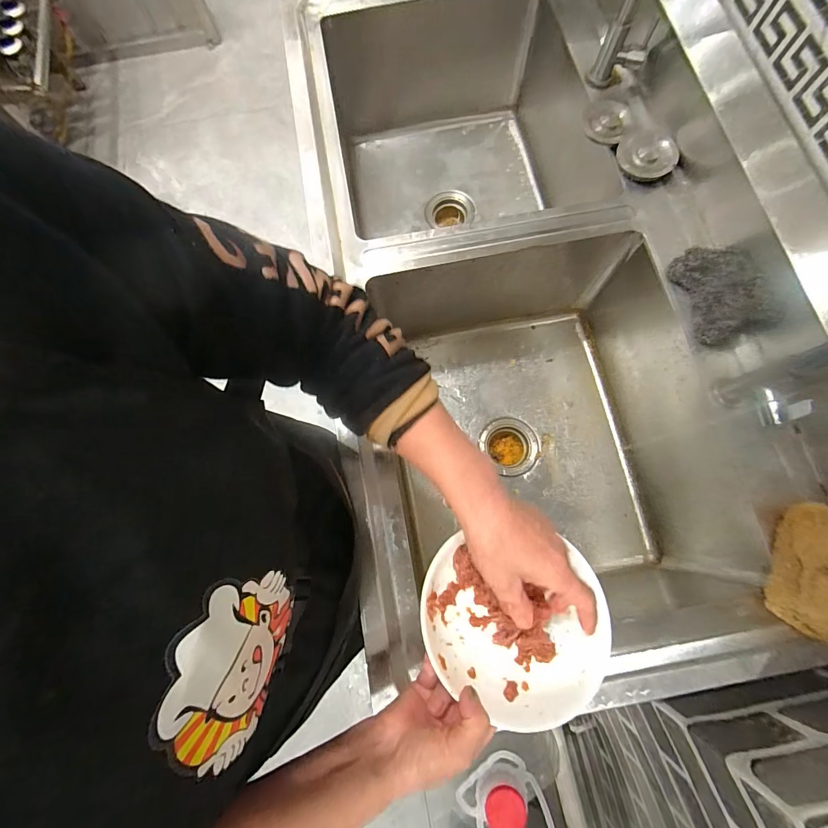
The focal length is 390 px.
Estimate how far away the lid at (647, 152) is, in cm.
57.4
